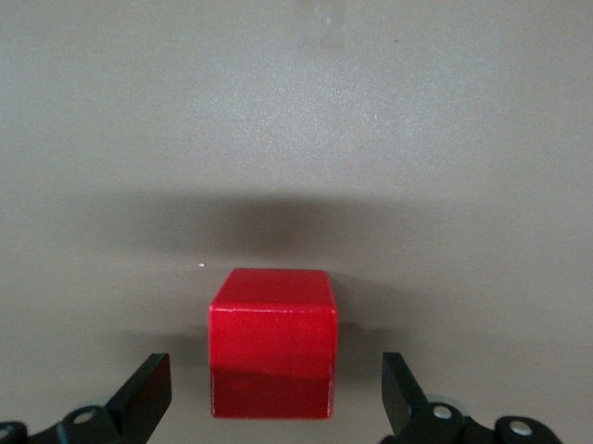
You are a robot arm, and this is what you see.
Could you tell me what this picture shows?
A glossy red block sits on a plain greyish surface, with two black gripper fingers reaching in from the bottom corners.
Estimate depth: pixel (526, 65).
About 16.5 cm.
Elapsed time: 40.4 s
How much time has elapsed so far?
The elapsed time is 40.4 s.
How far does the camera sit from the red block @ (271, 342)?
About 13.7 cm.
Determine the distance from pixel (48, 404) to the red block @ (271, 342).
About 14.8 cm.
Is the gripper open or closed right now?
The gripper is open.
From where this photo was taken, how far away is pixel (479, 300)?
About 18.5 cm.
